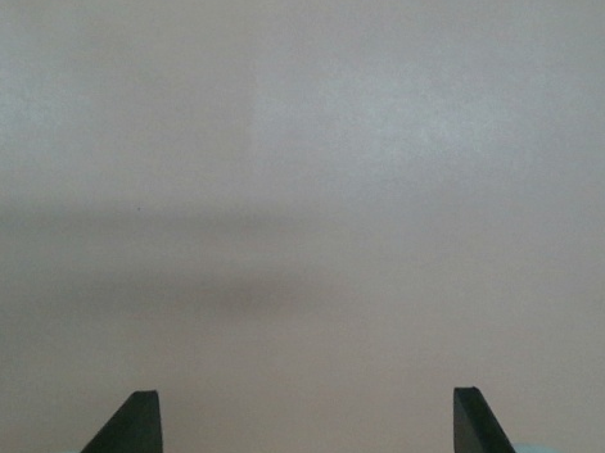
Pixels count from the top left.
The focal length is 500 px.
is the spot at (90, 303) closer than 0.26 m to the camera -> No
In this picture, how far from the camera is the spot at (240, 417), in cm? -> ~63.1 cm
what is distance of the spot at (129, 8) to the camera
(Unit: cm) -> ~56.8 cm
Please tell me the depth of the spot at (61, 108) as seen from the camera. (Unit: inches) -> ~23.1 in
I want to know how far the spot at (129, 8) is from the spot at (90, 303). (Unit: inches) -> ~13.7 in
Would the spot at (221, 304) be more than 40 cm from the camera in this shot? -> Yes
